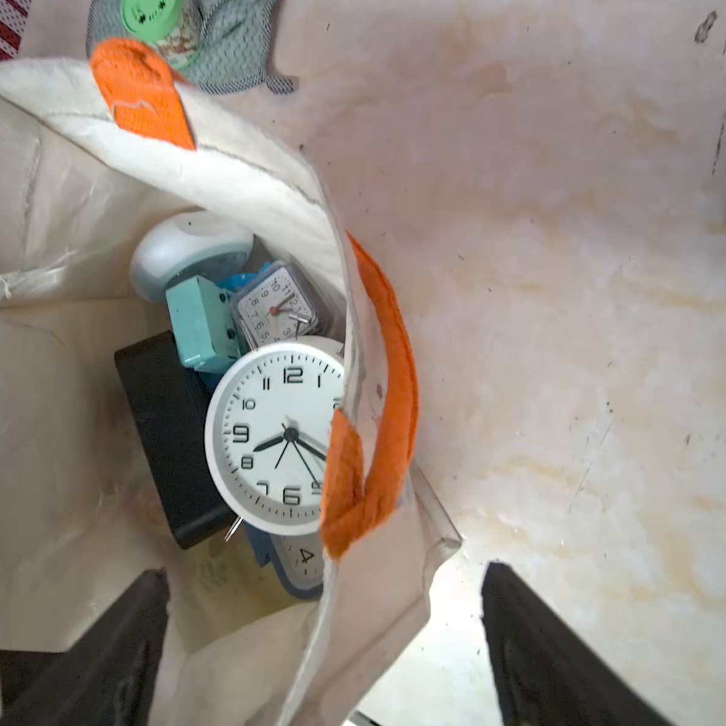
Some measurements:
### To shove the teal box @ (198, 320) toward the middle of the image, which side of it do you press on, left or right?
a: left
b: right
a

### For a grab at the centre of this view, which way should the robot correct to get the teal box @ (198, 320), left or right?
a: left
b: right
a

